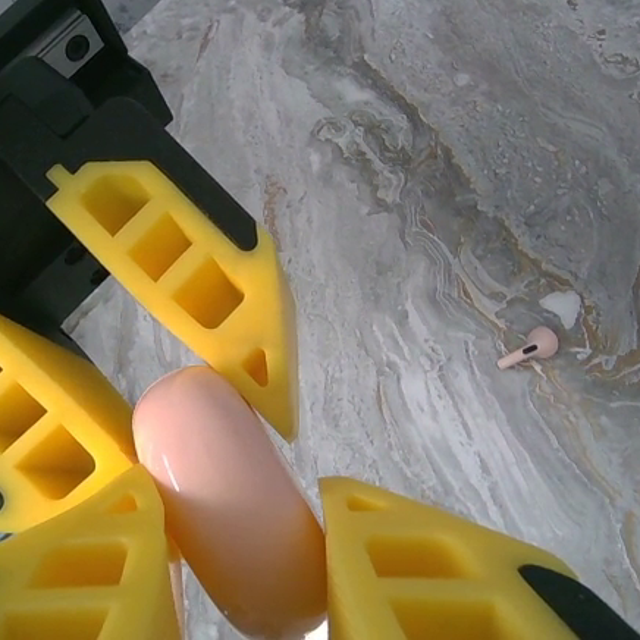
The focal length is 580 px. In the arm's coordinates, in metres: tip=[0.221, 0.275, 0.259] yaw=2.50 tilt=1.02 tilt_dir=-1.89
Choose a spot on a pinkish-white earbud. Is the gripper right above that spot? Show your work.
Pinkish-white earbud: pixel (542, 339)
Spot straight below the gripper: (249, 505)
Error right in the image ~ 0.058 m
Error up in the image ~ 0.103 m
Image right, in the arm's axes = (cos(yaw), sin(yaw)) = (cos(2.50), sin(2.50)) = (-0.801, 0.598)
Image up, in the arm's axes = (-sin(yaw), cos(yaw)) = (-0.598, -0.801)
Move = error right * image right + error up * image up = 0.058 * (-0.801, 0.598) + 0.103 * (-0.598, -0.801) = (-0.108, -0.048) m
Goal = tip + move = (0.221, 0.275) + (-0.108, -0.048) = (0.113, 0.227) m
Length of the move = sqrt((-0.108)**2 + (-0.048)**2) = 0.118 m
Lined up (within 0.02 m)? 0.118 >= 0.02, so no
